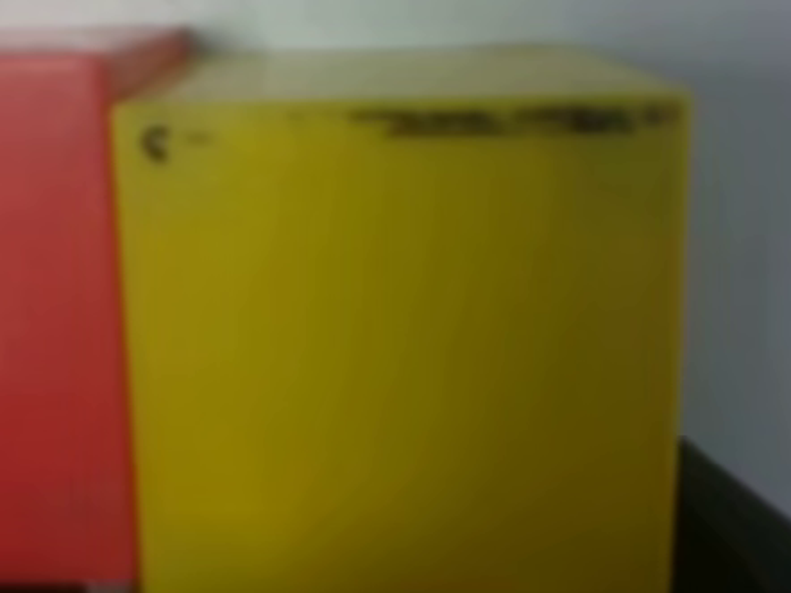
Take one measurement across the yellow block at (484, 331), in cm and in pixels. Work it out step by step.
Actual size: about 3.7 cm
Opposite edges: (128, 330), (678, 332)
Size in pixels = sqrt((678 - 128)^2 + (332 - 330)^2) = 550 px
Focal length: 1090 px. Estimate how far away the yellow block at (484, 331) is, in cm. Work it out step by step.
Depth = focal length * actual size / size in pixels = 1090 * 3.7 / 550 = 7.3 cm
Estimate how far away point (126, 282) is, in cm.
7.3
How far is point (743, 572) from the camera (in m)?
0.100
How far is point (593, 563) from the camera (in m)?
0.076
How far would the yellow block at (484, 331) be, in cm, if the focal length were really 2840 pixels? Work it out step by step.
Depth = focal length * actual size / size in pixels = 2840 * 3.7 / 550 = 19.1 cm
